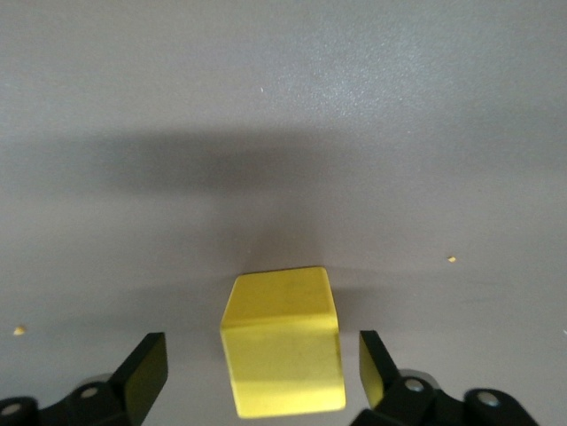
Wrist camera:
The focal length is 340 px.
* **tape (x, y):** Not in the image
